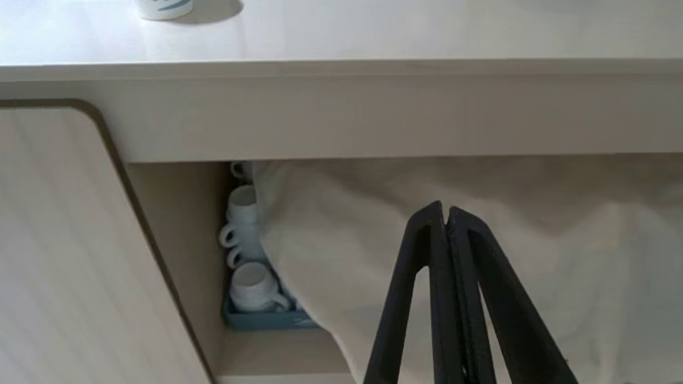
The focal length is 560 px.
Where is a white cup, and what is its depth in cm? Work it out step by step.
Pixel: (255, 289)
Edges: (260, 263), (260, 312)
Size in pixels = 312 - 263 = 49 px
Physical size ≈ 7.4 cm
Depth = focal length × physical size / size in pixels = 560 × 7.4 / 49 = 84.6 cm
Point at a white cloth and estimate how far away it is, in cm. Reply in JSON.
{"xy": [611, 225], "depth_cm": 76.8}
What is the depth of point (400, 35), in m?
0.505
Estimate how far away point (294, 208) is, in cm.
79.6
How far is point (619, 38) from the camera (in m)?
0.506
